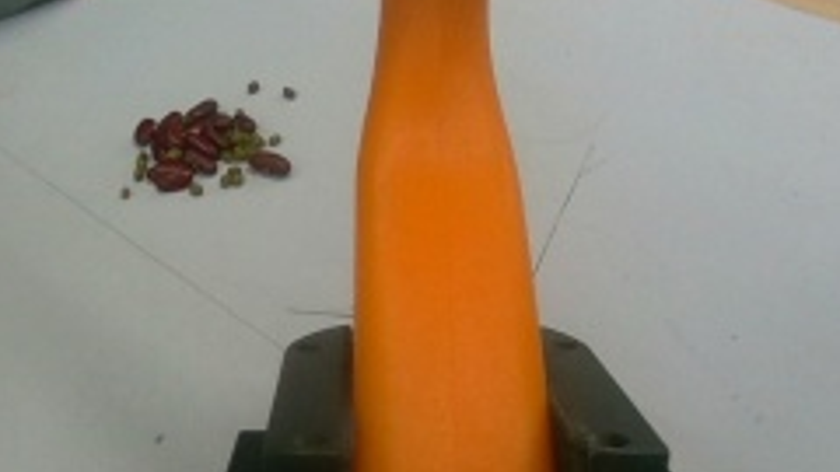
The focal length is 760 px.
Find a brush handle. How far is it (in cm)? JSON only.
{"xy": [446, 277], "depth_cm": 9.7}
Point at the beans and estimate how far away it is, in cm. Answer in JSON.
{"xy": [201, 145], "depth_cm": 30.1}
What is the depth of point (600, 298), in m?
0.253
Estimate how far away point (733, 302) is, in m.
0.251
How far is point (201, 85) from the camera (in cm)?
33.2
